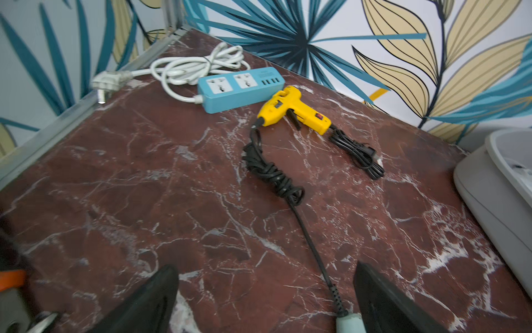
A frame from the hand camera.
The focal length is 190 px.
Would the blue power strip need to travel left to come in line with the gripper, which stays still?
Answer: no
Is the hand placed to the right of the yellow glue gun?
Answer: no
